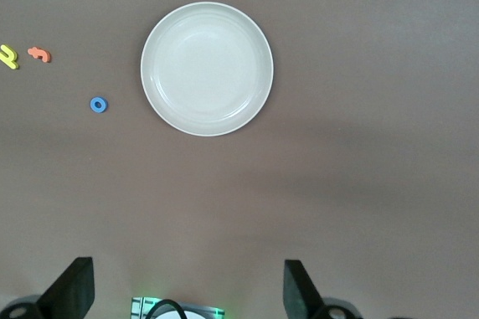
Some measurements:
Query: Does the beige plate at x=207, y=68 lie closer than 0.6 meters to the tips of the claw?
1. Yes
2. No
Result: 1.
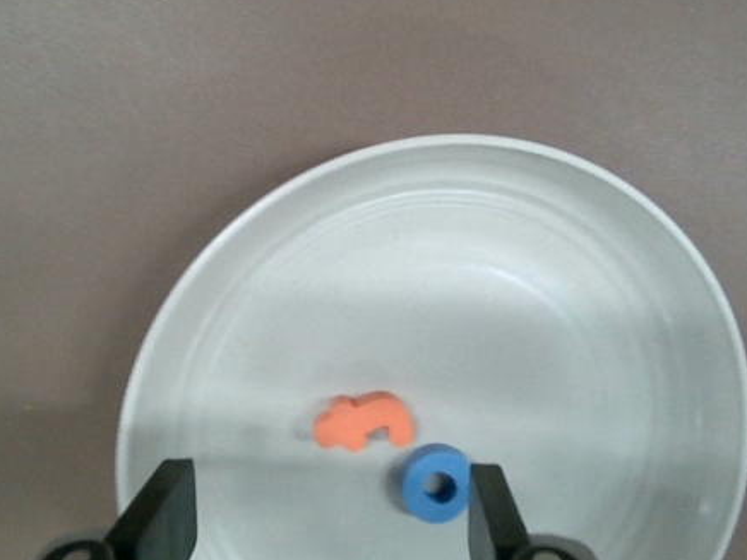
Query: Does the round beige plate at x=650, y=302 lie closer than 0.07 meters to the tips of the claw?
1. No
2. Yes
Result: 1.
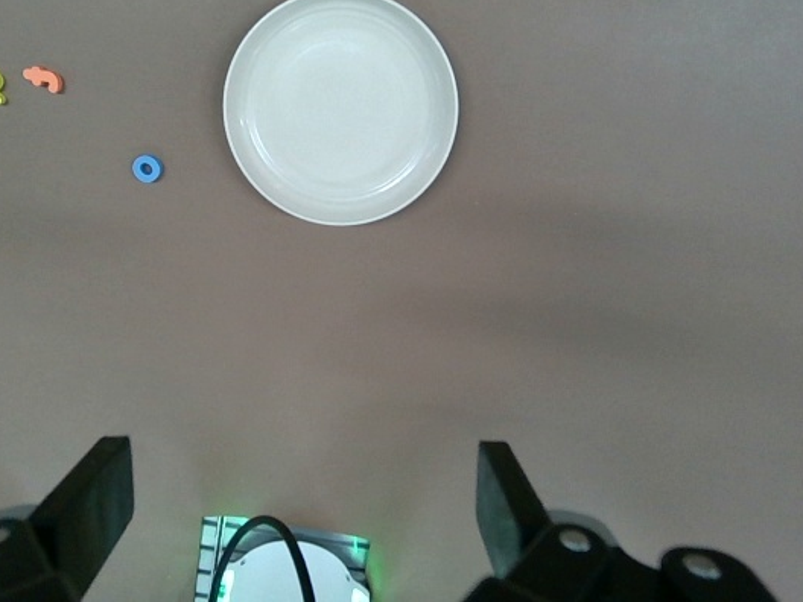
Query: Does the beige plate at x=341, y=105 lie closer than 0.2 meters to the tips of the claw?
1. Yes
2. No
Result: 2.
